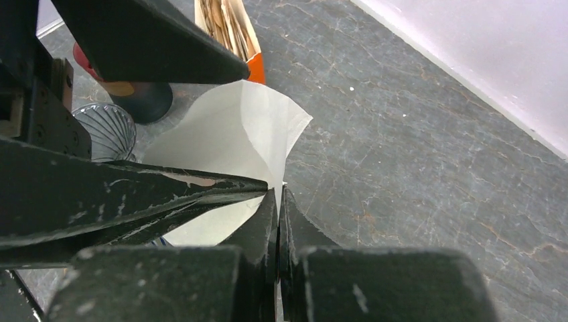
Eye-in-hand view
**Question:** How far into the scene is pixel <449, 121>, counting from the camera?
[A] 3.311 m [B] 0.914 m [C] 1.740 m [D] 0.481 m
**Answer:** D

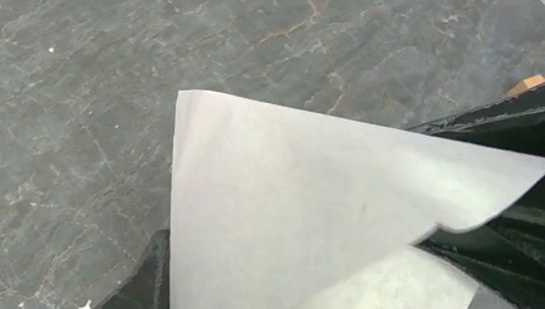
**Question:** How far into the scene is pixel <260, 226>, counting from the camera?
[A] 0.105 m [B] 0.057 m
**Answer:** A

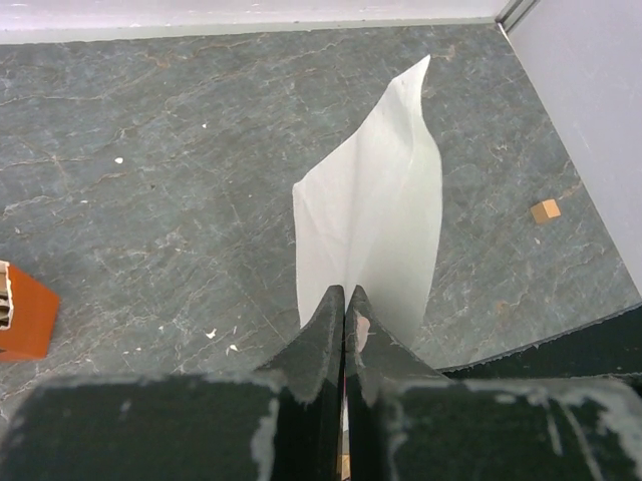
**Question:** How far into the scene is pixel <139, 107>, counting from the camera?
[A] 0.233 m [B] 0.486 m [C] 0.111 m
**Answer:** B

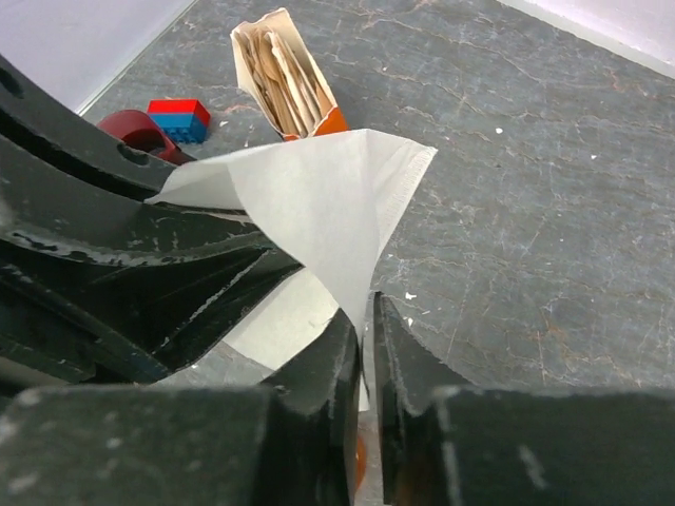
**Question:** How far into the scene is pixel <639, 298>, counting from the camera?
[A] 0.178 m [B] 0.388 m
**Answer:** B

